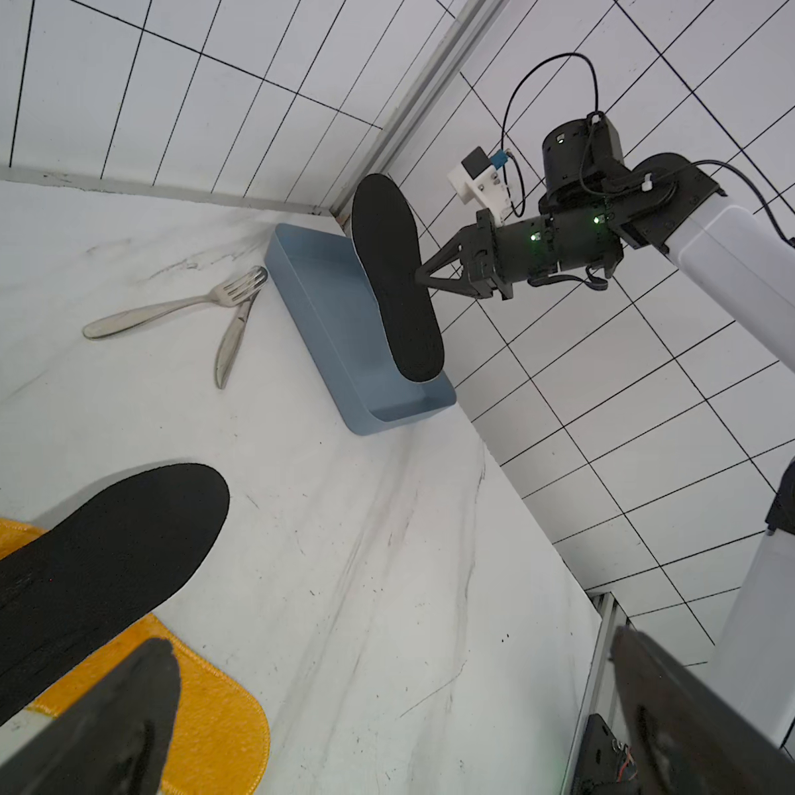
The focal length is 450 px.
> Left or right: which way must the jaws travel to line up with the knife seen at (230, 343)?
left
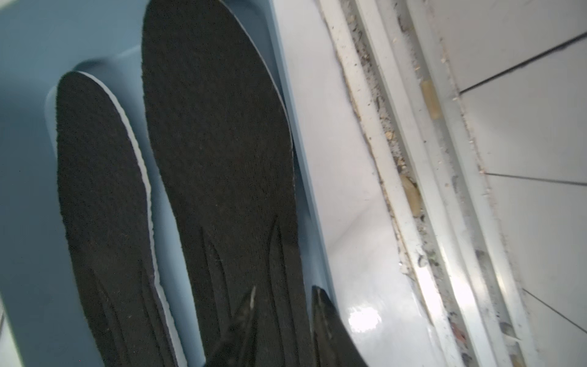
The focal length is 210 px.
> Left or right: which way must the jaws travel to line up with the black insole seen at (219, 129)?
left
